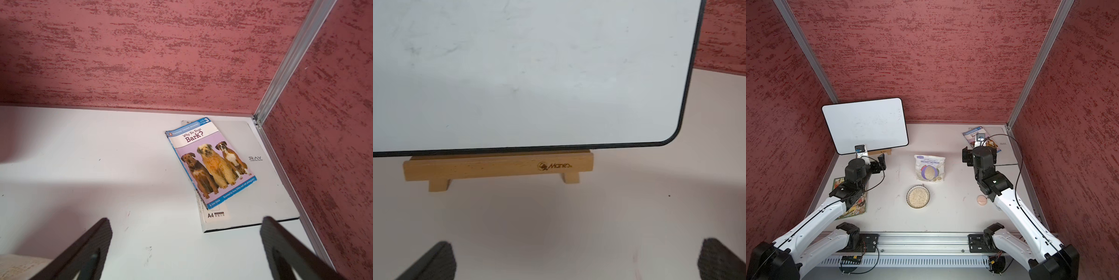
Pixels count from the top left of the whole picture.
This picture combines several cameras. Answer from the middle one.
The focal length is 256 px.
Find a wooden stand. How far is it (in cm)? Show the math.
Location: (497, 166)
Endpoints: (404, 174), (593, 167)
Span in the image = sqrt((593 - 404)^2 + (174 - 167)^2) = 189 px
Actual span: about 19.0 cm
Distance from the camera = focal length * actual span / span in the image = 256 * 19.0 / 189 = 25.7 cm
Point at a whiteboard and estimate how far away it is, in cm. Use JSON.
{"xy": [468, 19], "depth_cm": 23.3}
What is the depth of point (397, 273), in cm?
23.8
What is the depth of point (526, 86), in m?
0.262
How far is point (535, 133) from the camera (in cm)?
28.1
